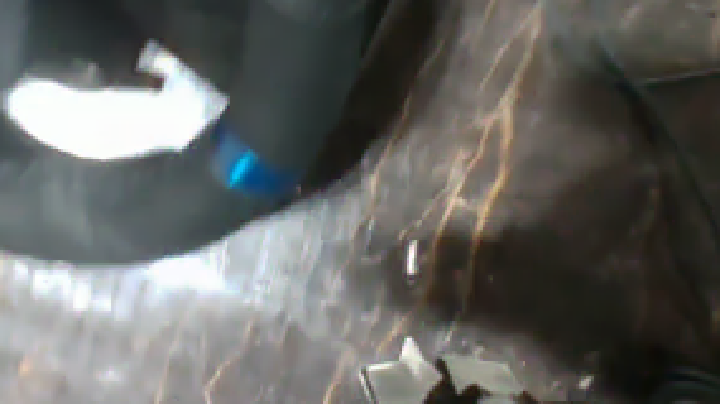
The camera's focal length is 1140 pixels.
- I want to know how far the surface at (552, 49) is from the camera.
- Roughly 48.3 centimetres.
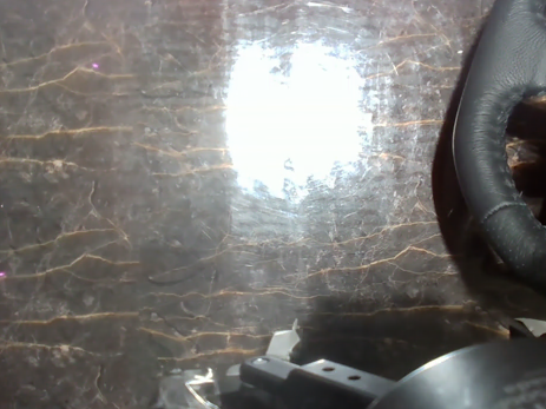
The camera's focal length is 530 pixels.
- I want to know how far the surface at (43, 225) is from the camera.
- Roughly 44.1 centimetres.
